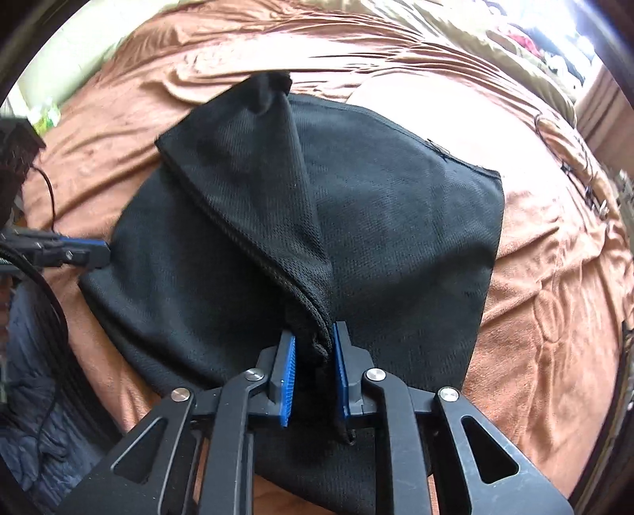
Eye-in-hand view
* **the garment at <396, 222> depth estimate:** 0.169 m
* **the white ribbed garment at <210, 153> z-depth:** No white ribbed garment in this image
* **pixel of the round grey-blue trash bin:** Not in the image
